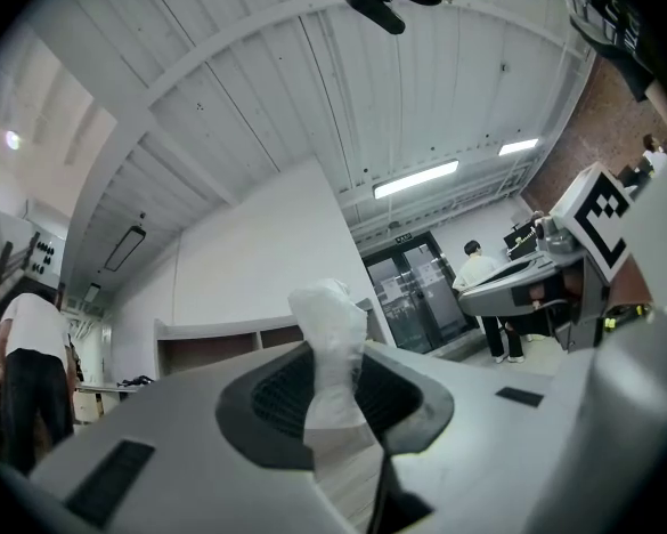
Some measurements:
Q1. What's the range from the camera to the spot at x=311, y=220, in feet? No need to be exact.
A1. 4 ft

Q2. Along the viewing direction, how far away is the spot at x=274, y=236, in feet? No need to be exact.
A2. 4 ft

Q3. What's the depth to the spot at x=357, y=111, in feet? No need to be exact.
A3. 4 ft

Q4. Which sits in front relative to the camera, the spot at x=276, y=300 or the spot at x=439, y=239?
A4. The spot at x=276, y=300

